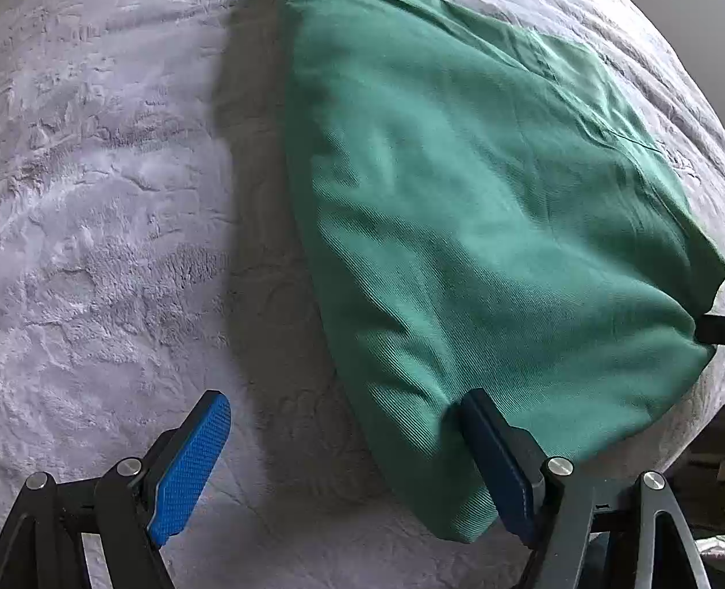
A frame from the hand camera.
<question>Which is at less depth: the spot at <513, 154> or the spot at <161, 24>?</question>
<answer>I'd say the spot at <513, 154>.</answer>
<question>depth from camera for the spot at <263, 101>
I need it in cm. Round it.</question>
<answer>21 centimeters.</answer>
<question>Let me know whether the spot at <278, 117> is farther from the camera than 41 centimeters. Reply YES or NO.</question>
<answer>NO</answer>
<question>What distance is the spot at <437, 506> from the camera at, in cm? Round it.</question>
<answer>11 centimeters, roughly.</answer>
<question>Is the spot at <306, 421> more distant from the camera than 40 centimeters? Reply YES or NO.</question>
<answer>NO</answer>
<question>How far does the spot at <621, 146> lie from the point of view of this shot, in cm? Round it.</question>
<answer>Maybe 17 centimeters.</answer>
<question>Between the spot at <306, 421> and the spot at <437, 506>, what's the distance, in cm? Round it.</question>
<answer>Roughly 7 centimeters.</answer>
